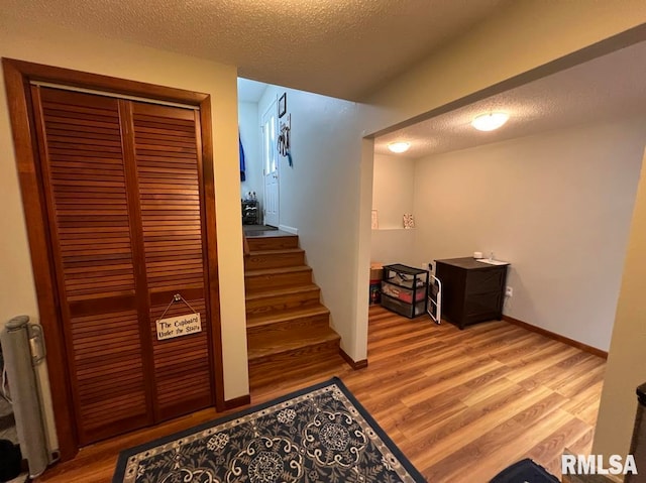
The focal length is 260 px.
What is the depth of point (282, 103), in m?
3.701
